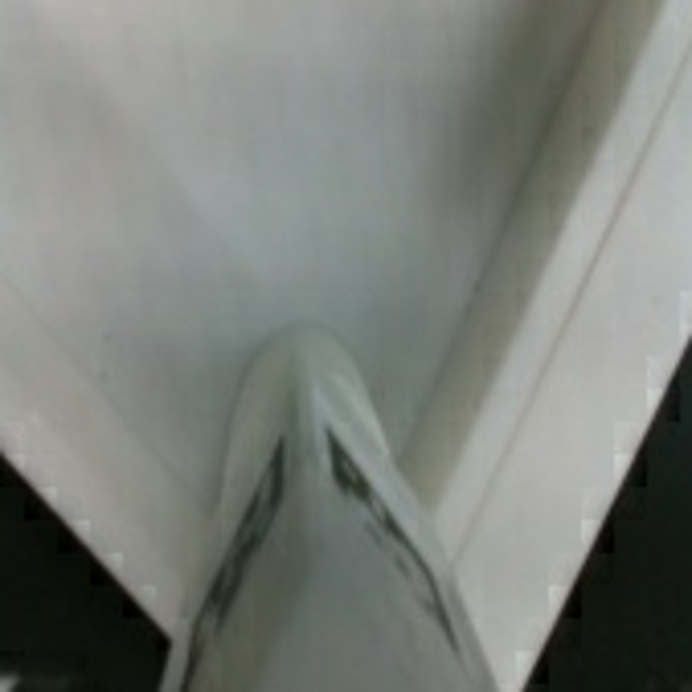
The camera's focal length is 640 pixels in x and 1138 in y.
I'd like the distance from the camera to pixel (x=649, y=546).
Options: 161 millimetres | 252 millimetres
161 millimetres
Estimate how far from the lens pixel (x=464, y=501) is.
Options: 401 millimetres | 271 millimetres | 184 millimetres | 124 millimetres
124 millimetres
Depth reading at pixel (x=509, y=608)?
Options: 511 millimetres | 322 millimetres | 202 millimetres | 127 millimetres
127 millimetres
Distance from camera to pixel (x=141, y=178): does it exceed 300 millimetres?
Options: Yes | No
No
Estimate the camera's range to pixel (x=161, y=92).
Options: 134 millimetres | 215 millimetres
134 millimetres
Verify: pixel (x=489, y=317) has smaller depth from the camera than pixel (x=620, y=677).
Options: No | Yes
Yes
